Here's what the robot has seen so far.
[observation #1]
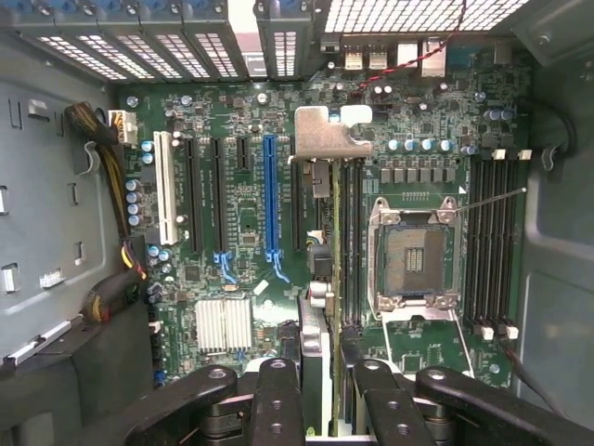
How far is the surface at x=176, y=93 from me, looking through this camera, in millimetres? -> About 281 millimeters.
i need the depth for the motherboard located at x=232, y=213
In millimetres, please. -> About 293 millimeters.
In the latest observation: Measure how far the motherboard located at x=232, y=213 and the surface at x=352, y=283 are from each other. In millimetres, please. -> About 112 millimeters.
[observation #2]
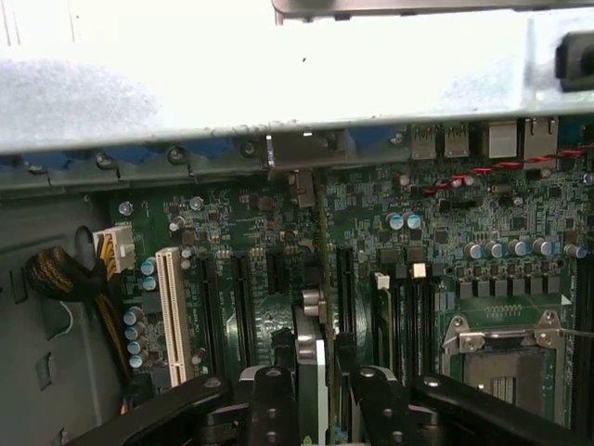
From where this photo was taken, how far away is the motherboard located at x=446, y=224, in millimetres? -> About 214 millimeters.
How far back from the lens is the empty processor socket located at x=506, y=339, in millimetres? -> About 219 millimeters.
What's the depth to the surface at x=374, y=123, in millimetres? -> About 62 millimeters.
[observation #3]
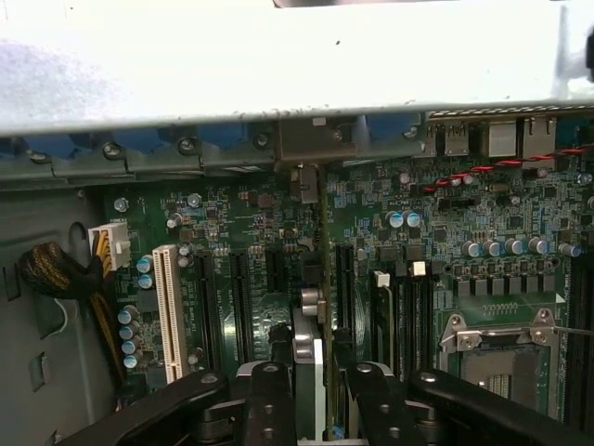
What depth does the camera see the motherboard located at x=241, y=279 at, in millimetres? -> About 211 millimeters.
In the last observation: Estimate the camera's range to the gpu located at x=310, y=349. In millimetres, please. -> About 143 millimeters.
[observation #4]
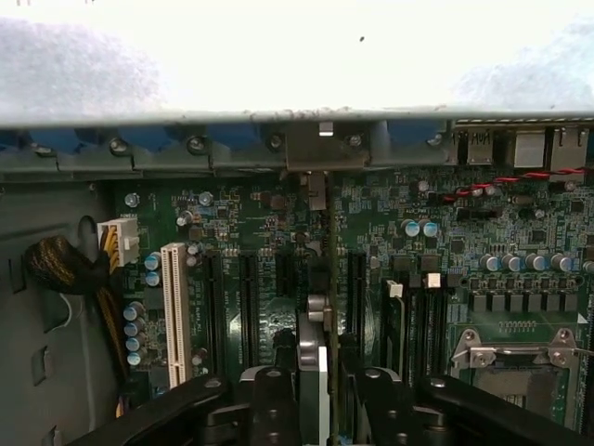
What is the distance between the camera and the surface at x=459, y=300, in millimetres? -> About 212 millimeters.
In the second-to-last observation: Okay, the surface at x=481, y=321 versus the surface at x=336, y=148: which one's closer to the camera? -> The surface at x=336, y=148.
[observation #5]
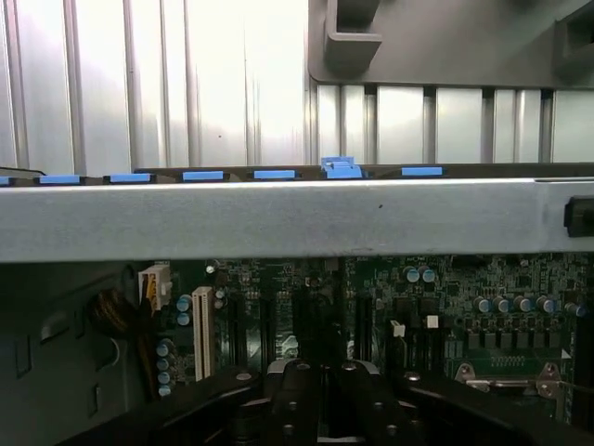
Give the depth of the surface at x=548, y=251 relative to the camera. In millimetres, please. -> About 82 millimeters.
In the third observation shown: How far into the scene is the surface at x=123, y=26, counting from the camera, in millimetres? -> About 56 millimeters.
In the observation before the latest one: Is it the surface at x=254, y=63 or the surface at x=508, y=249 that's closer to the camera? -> The surface at x=254, y=63.
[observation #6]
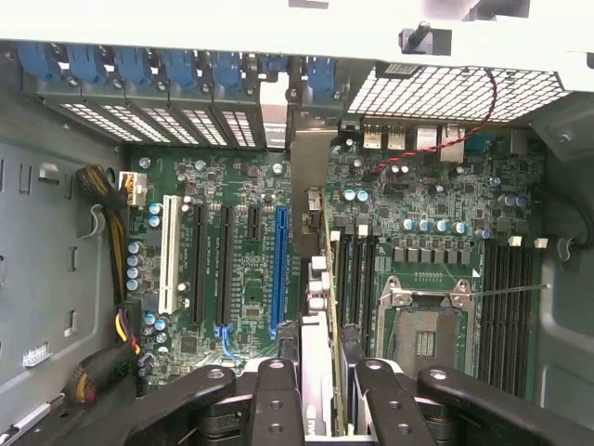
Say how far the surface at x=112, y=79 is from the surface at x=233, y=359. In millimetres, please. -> About 205 millimeters.
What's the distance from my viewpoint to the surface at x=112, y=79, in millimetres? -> About 166 millimeters.
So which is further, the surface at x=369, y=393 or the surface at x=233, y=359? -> The surface at x=233, y=359.
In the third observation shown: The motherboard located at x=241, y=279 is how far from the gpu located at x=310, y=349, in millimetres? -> About 80 millimeters.
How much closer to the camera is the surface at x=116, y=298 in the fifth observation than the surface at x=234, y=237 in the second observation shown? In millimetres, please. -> 42 millimeters.
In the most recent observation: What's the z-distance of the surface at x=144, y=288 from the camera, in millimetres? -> About 275 millimeters.
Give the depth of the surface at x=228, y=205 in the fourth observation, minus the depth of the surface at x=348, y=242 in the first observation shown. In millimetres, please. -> -90 millimeters.
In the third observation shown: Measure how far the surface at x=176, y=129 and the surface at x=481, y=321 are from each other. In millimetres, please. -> About 211 millimeters.
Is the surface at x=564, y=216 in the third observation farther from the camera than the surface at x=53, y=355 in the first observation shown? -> Yes.
